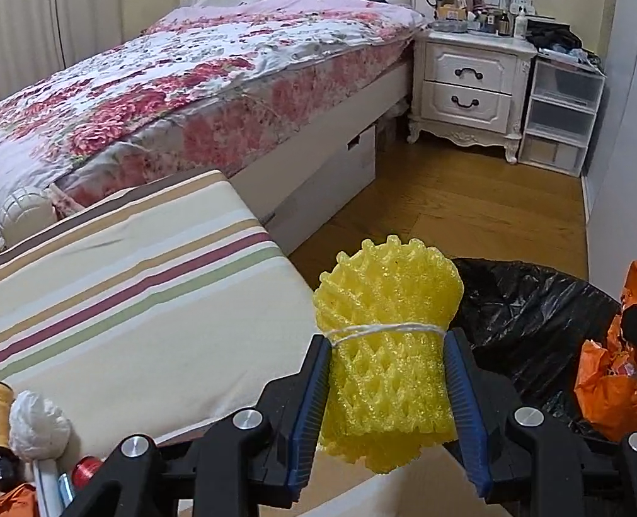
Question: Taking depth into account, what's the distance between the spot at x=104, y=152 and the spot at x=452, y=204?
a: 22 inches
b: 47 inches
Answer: b

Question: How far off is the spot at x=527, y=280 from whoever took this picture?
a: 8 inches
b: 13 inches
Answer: b

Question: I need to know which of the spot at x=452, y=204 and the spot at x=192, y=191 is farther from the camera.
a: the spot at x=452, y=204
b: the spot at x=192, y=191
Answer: a

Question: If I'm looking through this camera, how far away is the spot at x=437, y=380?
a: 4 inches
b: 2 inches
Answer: a

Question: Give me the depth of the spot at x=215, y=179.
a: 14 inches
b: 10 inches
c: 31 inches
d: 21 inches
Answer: a

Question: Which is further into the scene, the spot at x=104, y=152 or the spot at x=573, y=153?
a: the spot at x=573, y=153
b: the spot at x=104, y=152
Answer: a

